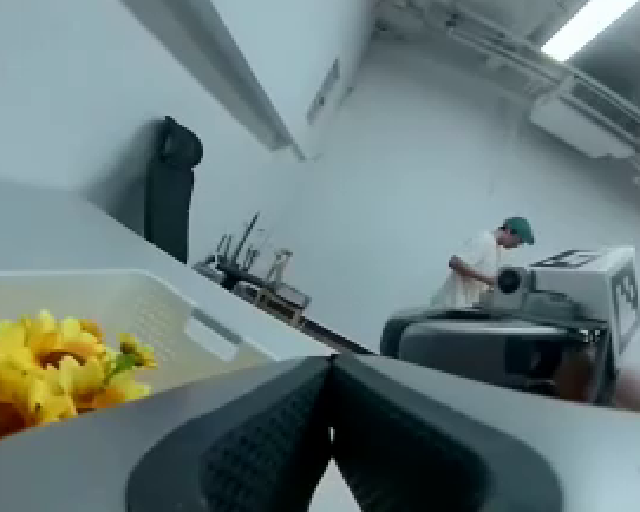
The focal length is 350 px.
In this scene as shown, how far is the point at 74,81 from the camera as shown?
0.783 metres

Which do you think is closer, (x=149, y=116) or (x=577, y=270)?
(x=577, y=270)

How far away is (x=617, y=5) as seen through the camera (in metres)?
1.289

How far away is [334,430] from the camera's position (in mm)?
111

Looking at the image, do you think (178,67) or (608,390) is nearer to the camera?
(608,390)

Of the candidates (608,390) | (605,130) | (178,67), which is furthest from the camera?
(605,130)

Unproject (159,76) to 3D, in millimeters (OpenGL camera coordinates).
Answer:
(-575, 613, -1091)

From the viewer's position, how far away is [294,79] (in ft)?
6.166

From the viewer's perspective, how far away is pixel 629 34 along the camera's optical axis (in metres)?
1.811

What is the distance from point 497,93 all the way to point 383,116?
121.1 cm

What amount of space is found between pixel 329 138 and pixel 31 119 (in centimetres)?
280.7

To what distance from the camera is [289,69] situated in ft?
5.737

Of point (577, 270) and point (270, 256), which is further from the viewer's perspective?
point (270, 256)

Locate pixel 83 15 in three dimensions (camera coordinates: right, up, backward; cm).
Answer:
(-61.2, 58.3, -67.9)

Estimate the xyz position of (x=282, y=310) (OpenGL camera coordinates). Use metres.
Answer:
(-0.274, -0.398, -2.610)

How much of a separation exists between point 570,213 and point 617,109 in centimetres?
112.4

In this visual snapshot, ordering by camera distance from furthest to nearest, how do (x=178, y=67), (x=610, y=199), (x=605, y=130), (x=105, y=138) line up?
(x=610, y=199), (x=605, y=130), (x=178, y=67), (x=105, y=138)

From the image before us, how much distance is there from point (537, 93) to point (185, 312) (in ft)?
12.291

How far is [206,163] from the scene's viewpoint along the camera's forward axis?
5.816 feet

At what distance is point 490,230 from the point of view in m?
3.194

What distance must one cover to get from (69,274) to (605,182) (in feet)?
13.965

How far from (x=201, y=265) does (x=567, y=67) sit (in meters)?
3.114

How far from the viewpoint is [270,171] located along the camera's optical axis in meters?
2.799
